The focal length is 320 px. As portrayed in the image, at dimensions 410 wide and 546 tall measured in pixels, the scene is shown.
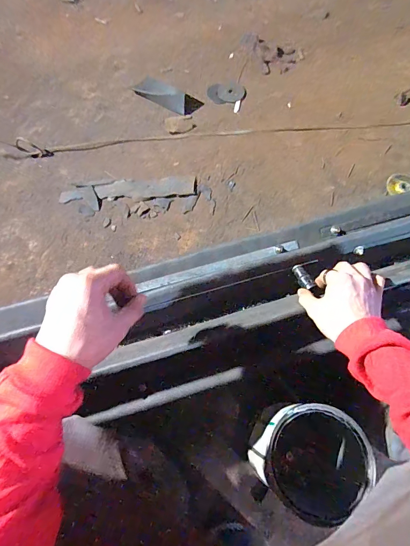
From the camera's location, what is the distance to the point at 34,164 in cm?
94.9

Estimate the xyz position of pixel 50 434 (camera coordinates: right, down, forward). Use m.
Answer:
(-0.131, 0.136, 0.274)

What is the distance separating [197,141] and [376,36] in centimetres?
85.0

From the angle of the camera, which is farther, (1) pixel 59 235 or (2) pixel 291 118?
(2) pixel 291 118

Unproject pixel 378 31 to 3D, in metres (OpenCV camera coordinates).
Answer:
(0.648, -0.903, 1.209)

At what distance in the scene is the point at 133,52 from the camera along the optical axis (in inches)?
45.06

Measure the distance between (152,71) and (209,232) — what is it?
0.646 m

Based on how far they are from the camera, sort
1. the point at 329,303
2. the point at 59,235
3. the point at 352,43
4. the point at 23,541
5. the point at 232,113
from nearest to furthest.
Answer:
the point at 23,541 < the point at 329,303 < the point at 59,235 < the point at 232,113 < the point at 352,43

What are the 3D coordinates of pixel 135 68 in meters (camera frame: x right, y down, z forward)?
(-0.236, -0.695, 1.102)

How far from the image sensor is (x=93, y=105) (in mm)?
1049

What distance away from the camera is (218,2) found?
3.907 ft

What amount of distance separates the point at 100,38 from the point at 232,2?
1.654 ft

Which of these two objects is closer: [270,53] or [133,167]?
[133,167]

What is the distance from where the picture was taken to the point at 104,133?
1.008 metres

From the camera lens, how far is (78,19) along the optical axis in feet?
4.060

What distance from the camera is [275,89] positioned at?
1.034 metres

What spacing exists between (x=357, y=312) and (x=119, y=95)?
1.028 m

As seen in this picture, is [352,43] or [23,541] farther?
[352,43]

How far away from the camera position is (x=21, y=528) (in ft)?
0.825

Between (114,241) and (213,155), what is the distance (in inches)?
15.04

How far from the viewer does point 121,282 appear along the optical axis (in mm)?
325

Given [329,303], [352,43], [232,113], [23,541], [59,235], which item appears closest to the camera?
[23,541]

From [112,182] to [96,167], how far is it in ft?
0.256
